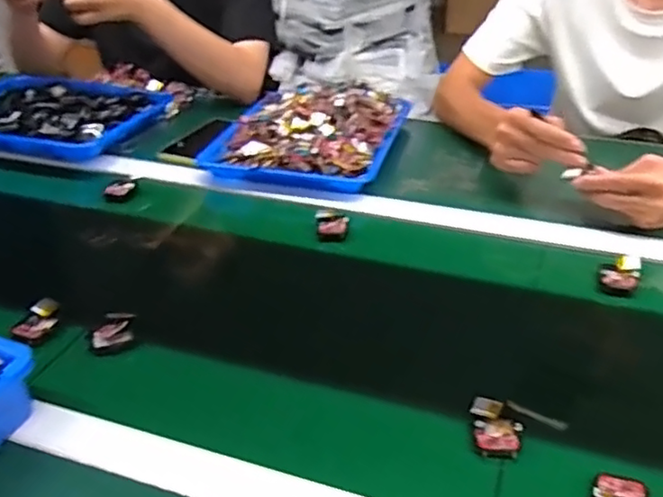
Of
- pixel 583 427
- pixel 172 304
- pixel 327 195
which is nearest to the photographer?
pixel 327 195

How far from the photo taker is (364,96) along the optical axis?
946 mm

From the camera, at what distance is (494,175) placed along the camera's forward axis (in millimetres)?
887

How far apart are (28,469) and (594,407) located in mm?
871

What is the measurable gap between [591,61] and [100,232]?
87.1 centimetres

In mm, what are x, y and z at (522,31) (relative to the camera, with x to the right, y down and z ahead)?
(286, -322, 976)

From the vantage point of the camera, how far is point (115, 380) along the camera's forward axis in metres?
0.585

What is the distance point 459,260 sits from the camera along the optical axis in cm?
85.2

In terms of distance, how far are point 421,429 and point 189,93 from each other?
76.9cm

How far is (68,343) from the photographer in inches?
23.33

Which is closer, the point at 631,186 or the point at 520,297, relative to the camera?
the point at 631,186

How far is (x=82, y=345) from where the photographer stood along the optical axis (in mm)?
584

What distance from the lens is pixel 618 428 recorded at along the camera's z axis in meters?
1.005

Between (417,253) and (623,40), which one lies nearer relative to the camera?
(417,253)

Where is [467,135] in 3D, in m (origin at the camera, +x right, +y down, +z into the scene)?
(0.219, -0.180, 1.037)

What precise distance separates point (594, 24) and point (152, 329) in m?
1.116

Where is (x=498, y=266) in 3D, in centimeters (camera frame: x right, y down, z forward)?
(22.7, 2.6, 86.1)

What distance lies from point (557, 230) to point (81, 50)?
0.963 meters

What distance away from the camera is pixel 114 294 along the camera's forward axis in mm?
1363

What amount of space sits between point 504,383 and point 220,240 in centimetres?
71.4

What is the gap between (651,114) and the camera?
0.943m

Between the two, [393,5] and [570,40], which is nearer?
[570,40]

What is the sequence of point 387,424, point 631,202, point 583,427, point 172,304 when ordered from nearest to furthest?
point 387,424, point 631,202, point 583,427, point 172,304
